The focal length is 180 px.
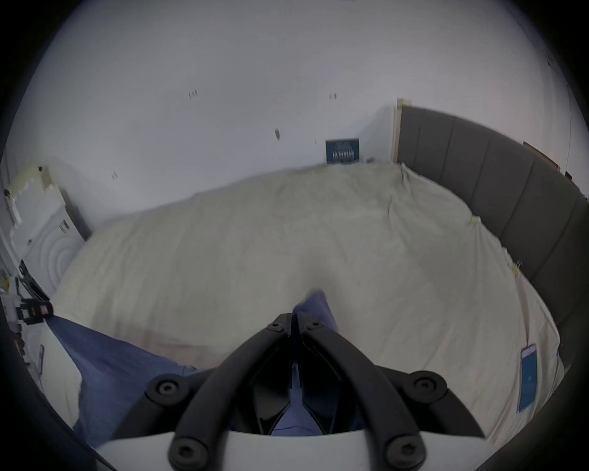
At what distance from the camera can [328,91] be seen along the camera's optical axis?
0.62 m

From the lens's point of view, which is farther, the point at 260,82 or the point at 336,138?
the point at 336,138

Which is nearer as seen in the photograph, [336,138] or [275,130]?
[275,130]

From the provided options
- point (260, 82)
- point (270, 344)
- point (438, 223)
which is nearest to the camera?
point (270, 344)

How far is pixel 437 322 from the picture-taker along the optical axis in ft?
0.73

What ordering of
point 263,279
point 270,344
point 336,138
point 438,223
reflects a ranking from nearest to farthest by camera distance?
point 270,344 < point 263,279 < point 438,223 < point 336,138

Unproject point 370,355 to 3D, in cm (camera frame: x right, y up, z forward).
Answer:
(11.6, -18.4, 21.9)

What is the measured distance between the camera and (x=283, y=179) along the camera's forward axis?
2.316ft

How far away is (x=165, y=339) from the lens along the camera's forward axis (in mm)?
259

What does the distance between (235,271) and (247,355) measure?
337 mm

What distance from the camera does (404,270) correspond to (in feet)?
1.03

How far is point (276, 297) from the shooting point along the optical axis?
320 mm

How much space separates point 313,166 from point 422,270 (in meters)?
0.66

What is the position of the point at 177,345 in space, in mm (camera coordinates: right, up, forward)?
(-225, -209, 253)

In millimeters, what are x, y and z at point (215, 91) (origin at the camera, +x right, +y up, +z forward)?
(-336, 611, 551)

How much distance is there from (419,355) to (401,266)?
0.18m

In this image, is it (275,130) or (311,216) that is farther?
(275,130)

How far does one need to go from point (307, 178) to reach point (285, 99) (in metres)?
0.38

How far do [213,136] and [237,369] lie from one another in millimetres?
869

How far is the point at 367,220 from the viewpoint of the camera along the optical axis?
1.448 feet

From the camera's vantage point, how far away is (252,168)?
2.645ft

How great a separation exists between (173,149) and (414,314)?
1047 mm

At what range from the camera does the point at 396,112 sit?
2.146ft
